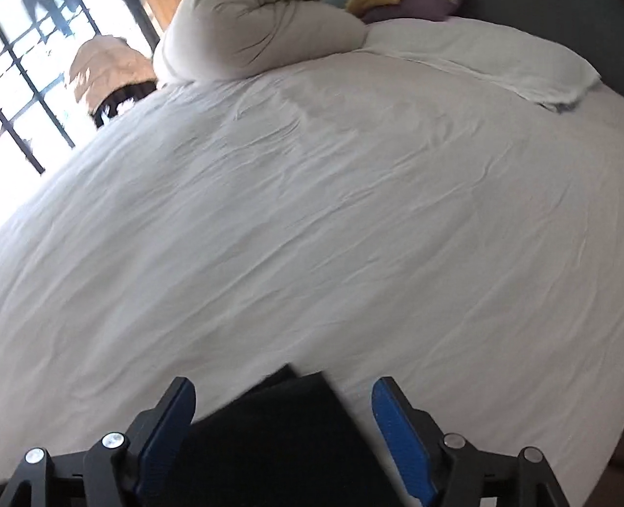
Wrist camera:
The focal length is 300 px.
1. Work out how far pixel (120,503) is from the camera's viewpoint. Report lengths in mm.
36
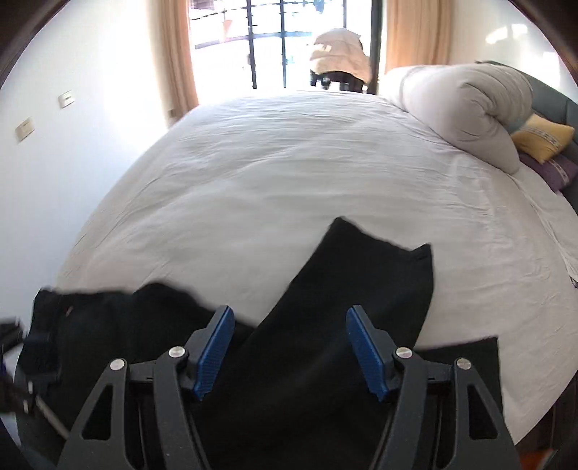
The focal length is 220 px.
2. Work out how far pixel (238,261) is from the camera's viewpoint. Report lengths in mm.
267
